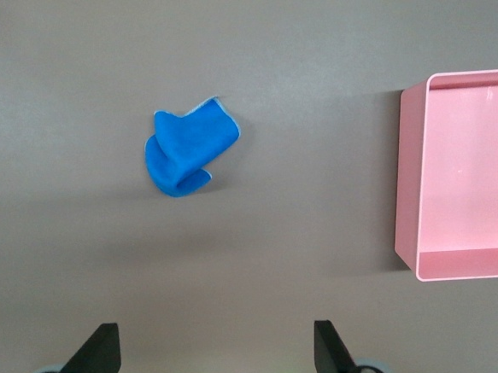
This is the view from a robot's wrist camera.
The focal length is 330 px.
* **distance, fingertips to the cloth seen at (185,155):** 39.1 cm
